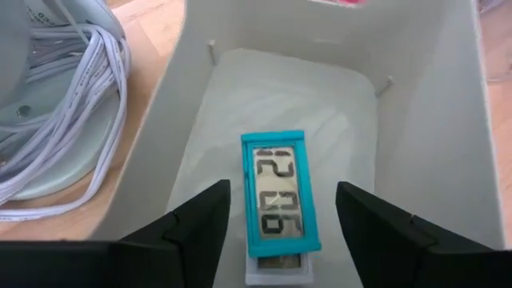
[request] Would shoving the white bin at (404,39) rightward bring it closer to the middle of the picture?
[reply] No
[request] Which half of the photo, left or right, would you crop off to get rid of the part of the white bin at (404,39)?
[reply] Right
